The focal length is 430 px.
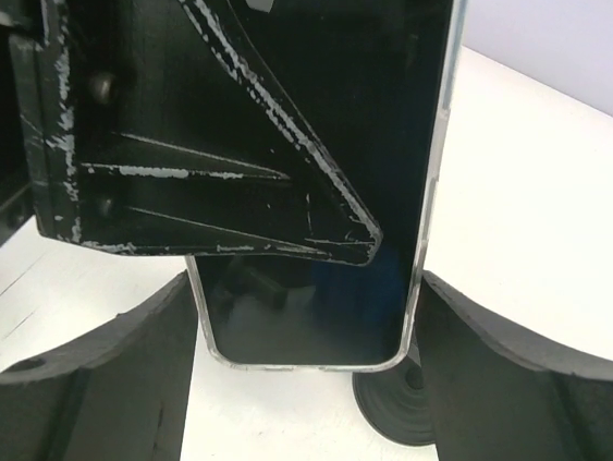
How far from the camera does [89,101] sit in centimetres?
8.9

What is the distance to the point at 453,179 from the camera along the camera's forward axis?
1.727 ft

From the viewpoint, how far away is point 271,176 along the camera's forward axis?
0.105 m

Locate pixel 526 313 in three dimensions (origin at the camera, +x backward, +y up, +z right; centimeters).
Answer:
(-44.6, -8.8, 23.5)

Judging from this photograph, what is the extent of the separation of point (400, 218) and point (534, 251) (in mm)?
433

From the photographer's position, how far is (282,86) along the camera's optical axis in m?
0.101

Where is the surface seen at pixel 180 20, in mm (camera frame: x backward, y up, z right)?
(-86, 43, -26)

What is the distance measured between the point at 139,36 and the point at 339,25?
0.043m

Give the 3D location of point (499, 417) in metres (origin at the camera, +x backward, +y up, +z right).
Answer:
(-0.080, -0.036, 0.037)

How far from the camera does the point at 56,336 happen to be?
41.5 cm

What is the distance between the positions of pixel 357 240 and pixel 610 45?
0.605m

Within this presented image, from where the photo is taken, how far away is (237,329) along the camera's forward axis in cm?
14.8

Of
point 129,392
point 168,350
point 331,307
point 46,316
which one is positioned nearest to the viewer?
point 129,392

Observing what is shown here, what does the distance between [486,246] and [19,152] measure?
1.551 feet

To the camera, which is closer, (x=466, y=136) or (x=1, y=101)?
(x=1, y=101)

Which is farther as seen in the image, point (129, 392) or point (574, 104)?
point (574, 104)

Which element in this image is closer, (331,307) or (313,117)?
(313,117)

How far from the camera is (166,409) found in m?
0.108

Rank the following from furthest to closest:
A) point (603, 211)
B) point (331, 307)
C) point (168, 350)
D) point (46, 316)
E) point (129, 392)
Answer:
point (603, 211) > point (46, 316) > point (331, 307) > point (168, 350) > point (129, 392)

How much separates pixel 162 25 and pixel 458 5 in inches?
2.44

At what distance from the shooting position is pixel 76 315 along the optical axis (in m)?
0.425

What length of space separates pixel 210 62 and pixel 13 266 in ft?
1.524

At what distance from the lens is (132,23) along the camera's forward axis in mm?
86
